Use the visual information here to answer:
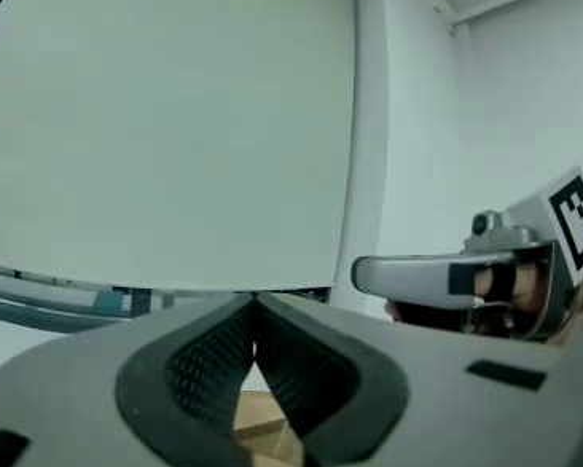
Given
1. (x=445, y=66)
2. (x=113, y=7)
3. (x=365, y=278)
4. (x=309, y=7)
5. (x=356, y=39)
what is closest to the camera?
(x=365, y=278)

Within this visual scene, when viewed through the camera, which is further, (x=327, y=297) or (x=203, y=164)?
(x=327, y=297)

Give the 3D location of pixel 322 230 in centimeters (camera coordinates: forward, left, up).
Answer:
(117.3, -14.9, 1.3)

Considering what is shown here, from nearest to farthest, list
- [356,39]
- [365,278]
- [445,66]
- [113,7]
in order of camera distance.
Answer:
[365,278]
[113,7]
[356,39]
[445,66]

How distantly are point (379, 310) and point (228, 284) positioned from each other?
75.1 centimetres

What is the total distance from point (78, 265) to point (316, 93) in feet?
4.038

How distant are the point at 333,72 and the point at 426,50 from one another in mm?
766

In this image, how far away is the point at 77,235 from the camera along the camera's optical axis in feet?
2.087

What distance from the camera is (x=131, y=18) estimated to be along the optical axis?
1.766 ft

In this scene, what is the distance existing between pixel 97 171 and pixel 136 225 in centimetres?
23.2

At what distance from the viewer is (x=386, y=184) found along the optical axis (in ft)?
3.539

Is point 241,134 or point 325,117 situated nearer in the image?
point 241,134

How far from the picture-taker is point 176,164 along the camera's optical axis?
76.8cm

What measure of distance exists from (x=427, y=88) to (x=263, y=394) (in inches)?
67.69

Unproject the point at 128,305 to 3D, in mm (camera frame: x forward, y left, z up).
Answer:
(1064, 801, -400)

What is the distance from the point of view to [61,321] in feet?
2.406

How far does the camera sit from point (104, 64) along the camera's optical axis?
545 millimetres

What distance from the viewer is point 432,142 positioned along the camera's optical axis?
4.186 ft

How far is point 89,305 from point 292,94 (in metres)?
1.392

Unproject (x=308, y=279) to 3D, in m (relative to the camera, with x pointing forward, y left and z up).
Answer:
(1.180, -0.081, -0.222)

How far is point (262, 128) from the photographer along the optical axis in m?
0.913

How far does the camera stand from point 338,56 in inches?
41.71
